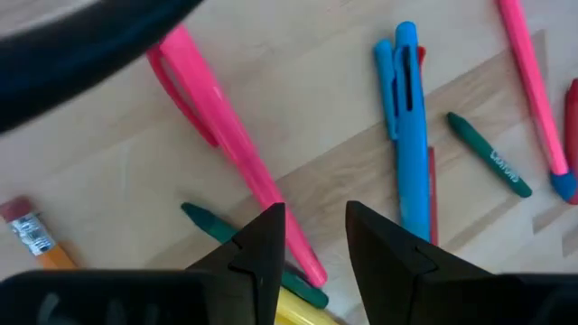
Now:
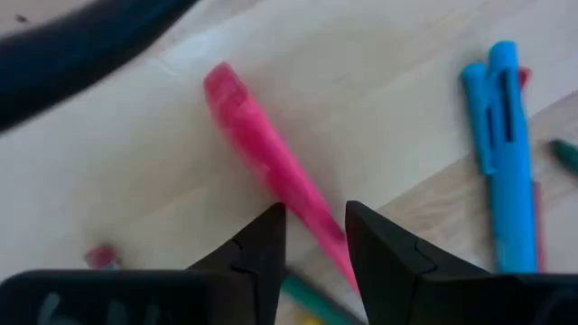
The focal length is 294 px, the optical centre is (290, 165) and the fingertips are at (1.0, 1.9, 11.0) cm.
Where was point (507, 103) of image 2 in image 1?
[408, 75]
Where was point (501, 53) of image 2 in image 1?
[404, 32]
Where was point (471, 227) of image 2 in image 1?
[381, 186]
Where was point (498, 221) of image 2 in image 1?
[401, 180]
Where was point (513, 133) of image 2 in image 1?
[413, 102]
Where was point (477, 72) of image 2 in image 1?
[385, 48]
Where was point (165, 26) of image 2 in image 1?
out of view
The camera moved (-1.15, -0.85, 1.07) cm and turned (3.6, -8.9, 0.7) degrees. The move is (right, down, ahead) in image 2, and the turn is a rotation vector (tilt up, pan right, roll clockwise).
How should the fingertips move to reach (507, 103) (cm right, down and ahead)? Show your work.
In image 1: (408, 75)
Lens distortion: small
With the camera's turn undone = (408, 75) rotated by (-3.6, 8.9, -0.7) degrees = (461, 87)
Shift in x = 461 − 507 = -46 px
Pixels from centre = 461 − 290 = 171 px
Depth = (focal length × move right − pixels from centre × move ahead) ÷ shift = (294 × (-1.15) − 171 × 1.07) ÷ (-46) = (-338.1 − 182.97) ÷ (-46) = -521.07 ÷ (-46) = 11.3 cm
Right of the camera = (x − centre x) × depth ÷ focal length = (507 − 290) × 11.3 ÷ 294 = 8.3 cm
Down from the camera = (y − centre y) × depth ÷ focal length = (103 − 165) × 11.3 ÷ 294 = -2.4 cm
Offset = (right, down, depth) − fingertips = (8.3, -2.4, 11.3) − (1.0, 1.9, 11.0) = (7.3, -4.3, 0.3) cm
Between the fingers? no
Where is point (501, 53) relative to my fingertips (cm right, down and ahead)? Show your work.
In image 1: (404, 32)
Lens distortion: small
With the camera's turn undone = (404, 32) rotated by (-3.6, 8.9, -0.7) degrees = (455, 43)
Shift in x = 455 − 501 = -46 px
Pixels from centre = 455 − 290 = 165 px
Depth = (focal length × move right − pixels from centre × move ahead) ÷ shift = (294 × (-1.15) − 165 × 1.07) ÷ (-46) = (-338.1 − 176.55) ÷ (-46) = -514.65 ÷ (-46) = 11.2 cm
Right of the camera ≈ 8.2 cm
Down from the camera ≈ -4.3 cm
Offset = (right, down, depth) − fingertips = (8.2, -4.3, 11.2) − (1.0, 1.9, 11.0) = (7.2, -6.2, 0.2) cm
Between the fingers? no
